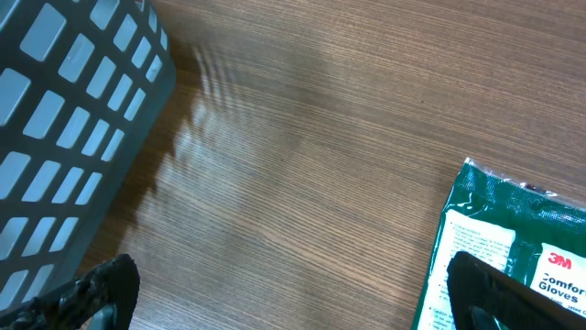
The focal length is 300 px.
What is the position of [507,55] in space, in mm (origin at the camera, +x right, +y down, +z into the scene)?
(204, -105, 281)

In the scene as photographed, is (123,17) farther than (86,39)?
Yes

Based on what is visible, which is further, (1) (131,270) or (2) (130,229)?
(2) (130,229)

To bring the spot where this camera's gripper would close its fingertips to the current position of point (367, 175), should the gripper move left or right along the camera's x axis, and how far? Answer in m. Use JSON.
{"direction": "right", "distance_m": 0.066}

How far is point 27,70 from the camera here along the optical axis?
0.147m

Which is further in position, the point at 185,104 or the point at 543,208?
the point at 185,104

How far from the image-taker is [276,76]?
295 millimetres

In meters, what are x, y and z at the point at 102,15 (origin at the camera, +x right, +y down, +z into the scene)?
(-0.117, -0.091, 0.178)

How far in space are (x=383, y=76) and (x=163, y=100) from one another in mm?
214

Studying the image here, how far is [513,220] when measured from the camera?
23.5 cm

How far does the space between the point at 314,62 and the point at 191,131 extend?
0.453 feet

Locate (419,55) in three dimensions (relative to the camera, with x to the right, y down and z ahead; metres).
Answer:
(0.122, -0.107, 0.288)

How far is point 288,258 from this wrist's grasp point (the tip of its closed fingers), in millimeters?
163

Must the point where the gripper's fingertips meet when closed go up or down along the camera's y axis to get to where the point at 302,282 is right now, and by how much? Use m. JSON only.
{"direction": "down", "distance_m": 0.063}

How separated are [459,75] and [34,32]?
315mm

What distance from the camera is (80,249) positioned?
0.253 m

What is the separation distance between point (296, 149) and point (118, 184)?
168mm

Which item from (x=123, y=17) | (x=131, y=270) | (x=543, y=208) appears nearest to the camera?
(x=131, y=270)

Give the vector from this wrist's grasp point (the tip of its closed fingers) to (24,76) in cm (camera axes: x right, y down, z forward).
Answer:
(-13.3, -7.8, 5.1)

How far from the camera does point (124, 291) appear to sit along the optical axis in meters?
0.085

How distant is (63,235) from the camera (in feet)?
0.712

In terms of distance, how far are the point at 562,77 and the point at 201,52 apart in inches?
13.69

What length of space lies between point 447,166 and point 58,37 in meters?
0.288

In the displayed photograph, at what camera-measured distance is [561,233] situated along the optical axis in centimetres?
22.9

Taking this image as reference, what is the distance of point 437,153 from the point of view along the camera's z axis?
0.865ft

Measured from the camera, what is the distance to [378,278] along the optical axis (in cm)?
24.3

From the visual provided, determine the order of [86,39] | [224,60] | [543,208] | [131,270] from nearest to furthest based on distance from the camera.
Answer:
[131,270] → [86,39] → [543,208] → [224,60]
